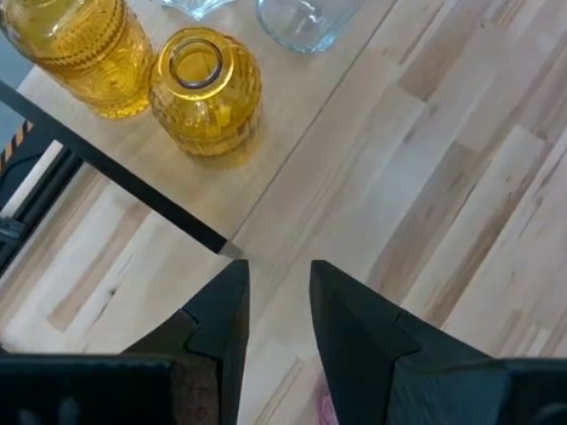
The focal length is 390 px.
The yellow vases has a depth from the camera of 183 millimetres.
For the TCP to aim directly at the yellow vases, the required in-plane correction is 31 millimetres left and 45 millimetres up.
